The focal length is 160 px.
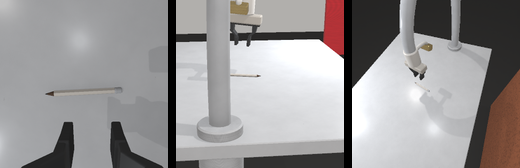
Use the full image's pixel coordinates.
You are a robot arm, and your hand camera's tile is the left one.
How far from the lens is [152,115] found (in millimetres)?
224

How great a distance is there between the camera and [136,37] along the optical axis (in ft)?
0.61

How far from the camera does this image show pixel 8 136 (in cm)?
22.8

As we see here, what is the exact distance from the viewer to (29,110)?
21.6 cm

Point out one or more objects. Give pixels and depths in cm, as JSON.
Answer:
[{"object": "pencil", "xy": [85, 92], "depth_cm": 20.1}]

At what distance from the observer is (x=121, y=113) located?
0.727 ft

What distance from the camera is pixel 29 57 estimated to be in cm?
19.2

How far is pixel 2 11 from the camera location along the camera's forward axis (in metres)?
0.17

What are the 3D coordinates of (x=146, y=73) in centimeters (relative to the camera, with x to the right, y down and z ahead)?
(8.2, -1.4, 20.2)

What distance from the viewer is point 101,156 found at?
246 mm
